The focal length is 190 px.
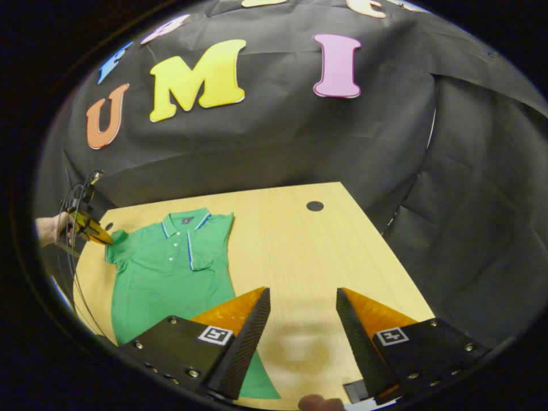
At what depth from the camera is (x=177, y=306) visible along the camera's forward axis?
29.2 cm

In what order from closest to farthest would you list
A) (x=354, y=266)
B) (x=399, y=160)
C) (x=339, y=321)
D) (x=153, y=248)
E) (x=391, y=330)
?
(x=391, y=330), (x=339, y=321), (x=354, y=266), (x=153, y=248), (x=399, y=160)

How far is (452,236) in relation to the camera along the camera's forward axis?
1.610 feet

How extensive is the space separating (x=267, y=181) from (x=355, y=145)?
35.6cm

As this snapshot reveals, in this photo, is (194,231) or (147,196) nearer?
(194,231)

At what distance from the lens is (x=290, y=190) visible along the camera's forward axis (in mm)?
665

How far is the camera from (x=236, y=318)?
0.094 metres

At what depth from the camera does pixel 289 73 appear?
430mm

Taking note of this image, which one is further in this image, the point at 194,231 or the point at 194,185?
the point at 194,185

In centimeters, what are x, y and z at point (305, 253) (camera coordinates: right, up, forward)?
(6.8, -12.4, 39.8)

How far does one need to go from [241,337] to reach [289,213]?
18.85 inches

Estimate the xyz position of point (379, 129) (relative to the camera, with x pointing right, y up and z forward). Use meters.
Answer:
(0.371, 0.323, 0.536)

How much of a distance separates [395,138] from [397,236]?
58.2 cm

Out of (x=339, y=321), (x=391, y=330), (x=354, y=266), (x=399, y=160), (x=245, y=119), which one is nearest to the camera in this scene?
(x=391, y=330)

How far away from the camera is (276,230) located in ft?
1.581

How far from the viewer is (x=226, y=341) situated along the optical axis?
6.2 centimetres

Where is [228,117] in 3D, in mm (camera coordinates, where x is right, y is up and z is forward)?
(-156, 316, 516)

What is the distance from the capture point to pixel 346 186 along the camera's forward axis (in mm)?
696

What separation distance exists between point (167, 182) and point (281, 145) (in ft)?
1.534

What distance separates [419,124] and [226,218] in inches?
32.17

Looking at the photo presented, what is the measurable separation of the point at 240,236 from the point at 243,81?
527 millimetres

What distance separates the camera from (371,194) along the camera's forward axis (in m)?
0.703

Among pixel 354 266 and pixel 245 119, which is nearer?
pixel 354 266
